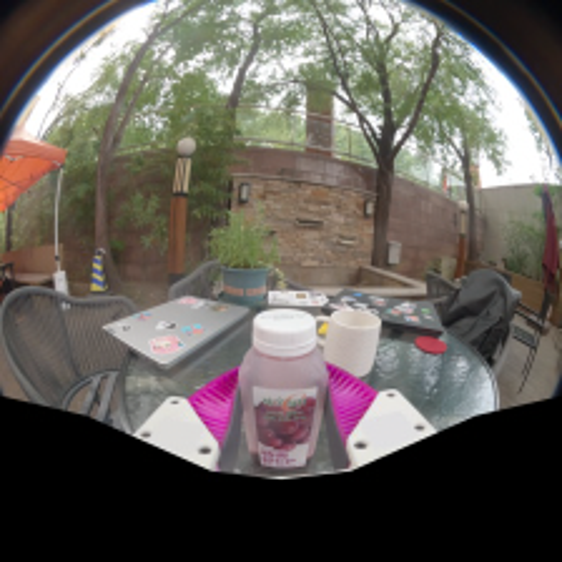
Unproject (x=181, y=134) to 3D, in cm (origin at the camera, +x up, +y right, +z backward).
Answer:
(207.5, -143.3, -235.1)

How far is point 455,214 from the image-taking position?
409.1cm

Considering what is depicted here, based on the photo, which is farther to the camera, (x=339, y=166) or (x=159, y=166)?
(x=339, y=166)

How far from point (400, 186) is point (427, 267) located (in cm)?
192.8

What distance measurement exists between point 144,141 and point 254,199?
210.4 centimetres

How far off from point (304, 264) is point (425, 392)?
3502mm

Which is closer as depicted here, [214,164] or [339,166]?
[214,164]

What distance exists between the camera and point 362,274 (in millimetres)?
3834

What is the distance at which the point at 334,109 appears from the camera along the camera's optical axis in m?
3.161

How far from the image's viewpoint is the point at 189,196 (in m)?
2.538

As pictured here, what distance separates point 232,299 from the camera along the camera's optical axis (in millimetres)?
632

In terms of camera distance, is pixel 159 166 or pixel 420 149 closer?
pixel 159 166

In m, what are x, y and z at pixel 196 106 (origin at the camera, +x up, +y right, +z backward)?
(2.568, -1.267, -2.262)

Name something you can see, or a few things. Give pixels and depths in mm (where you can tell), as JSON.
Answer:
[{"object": "metal chair", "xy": [51, 339]}, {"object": "dark bag", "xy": [477, 307]}, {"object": "potted plant", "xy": [244, 252], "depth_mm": 622}, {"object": "bottle", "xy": [284, 392]}, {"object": "glass tabletop", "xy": [427, 377]}, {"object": "laptop", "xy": [176, 329], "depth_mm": 403}]

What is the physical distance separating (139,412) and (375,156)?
453.1cm

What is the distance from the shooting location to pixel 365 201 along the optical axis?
12.042 ft

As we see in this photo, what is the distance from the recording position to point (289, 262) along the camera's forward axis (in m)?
3.688

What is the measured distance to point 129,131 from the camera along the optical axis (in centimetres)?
211.1
